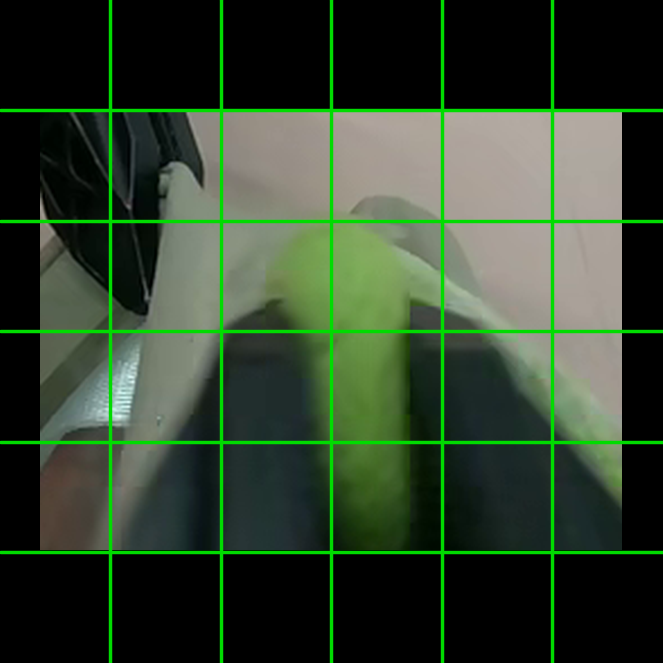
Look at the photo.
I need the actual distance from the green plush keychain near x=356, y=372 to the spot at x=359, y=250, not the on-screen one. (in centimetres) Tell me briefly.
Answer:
They're about 1.3 centimeters apart.
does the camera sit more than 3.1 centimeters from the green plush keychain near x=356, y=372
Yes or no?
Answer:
yes
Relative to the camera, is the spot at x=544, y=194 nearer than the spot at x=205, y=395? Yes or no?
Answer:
no
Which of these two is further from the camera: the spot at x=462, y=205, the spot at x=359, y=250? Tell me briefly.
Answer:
It would be the spot at x=462, y=205.
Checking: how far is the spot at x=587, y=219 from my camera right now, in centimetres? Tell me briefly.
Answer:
I'd say 45.9 centimeters.
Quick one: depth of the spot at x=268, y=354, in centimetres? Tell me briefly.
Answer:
Its depth is about 7.4 centimeters.
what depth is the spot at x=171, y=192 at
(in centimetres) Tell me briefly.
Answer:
The camera is 14.1 centimeters from the spot at x=171, y=192.
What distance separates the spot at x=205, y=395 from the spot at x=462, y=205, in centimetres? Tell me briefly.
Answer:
It's about 36.5 centimeters.
